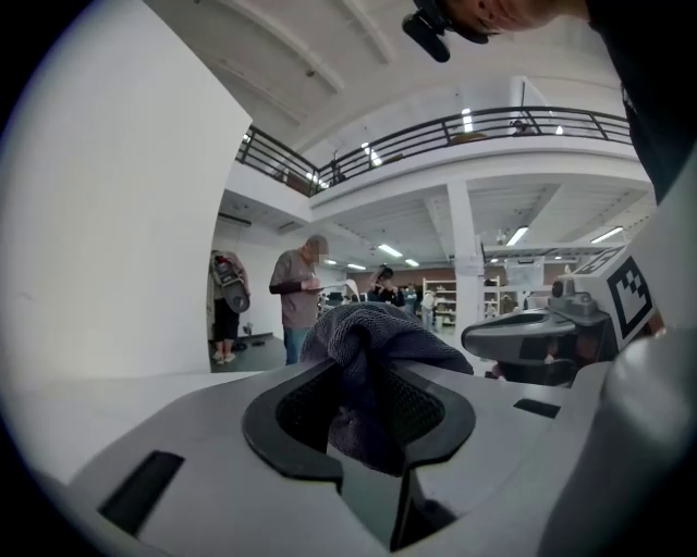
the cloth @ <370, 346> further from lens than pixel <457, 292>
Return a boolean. False
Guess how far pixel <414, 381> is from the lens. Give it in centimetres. 7.5 cm.
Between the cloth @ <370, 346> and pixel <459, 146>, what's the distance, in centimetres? 232.2 cm.
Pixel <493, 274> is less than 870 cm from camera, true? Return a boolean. True
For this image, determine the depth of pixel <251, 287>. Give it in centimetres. 307.2 cm.
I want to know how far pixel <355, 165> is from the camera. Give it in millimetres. 2697 mm.
